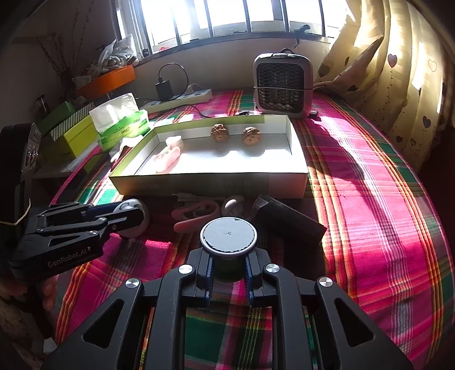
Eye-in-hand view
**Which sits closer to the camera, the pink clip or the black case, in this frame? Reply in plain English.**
For the pink clip versus the black case, closer to the camera is the black case.

